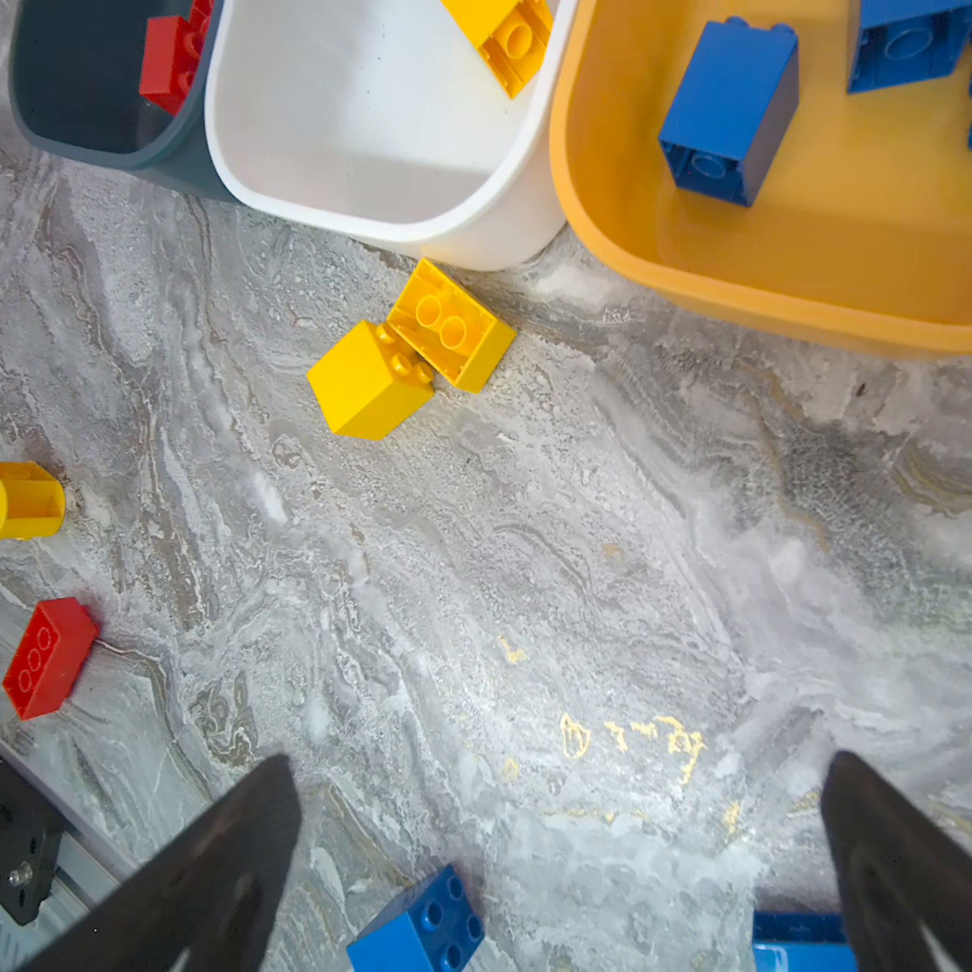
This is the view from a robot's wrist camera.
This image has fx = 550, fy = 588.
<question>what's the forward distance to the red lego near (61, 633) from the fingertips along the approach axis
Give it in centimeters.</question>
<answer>19.4</answer>
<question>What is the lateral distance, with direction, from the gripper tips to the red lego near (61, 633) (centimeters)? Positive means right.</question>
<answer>-29.3</answer>
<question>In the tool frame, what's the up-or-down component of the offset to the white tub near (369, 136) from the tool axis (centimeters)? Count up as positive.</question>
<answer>10.6</answer>
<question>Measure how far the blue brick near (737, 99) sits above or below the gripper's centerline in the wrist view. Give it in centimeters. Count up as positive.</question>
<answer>10.9</answer>
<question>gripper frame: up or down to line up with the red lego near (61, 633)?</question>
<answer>down</answer>
